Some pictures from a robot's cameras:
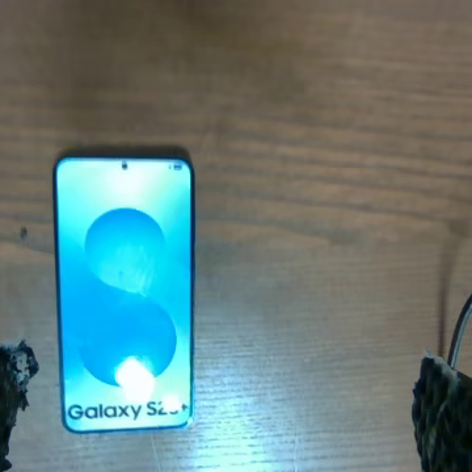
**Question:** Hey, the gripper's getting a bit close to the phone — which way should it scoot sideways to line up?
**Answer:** left

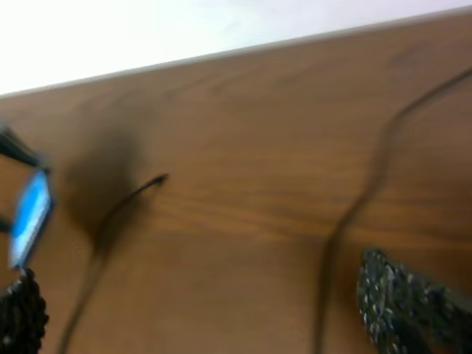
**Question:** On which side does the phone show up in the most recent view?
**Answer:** left

